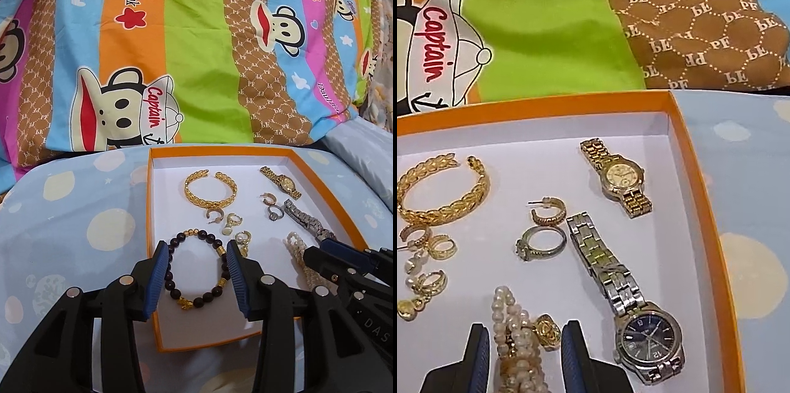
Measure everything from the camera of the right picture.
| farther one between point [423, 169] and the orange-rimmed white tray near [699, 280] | Point [423, 169] |
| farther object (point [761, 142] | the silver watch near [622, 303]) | Point [761, 142] |
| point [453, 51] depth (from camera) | 13.7 inches |
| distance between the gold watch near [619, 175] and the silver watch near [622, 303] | 3.1 inches |
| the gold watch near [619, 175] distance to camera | 7.9 inches |
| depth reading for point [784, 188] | 7.8 inches |
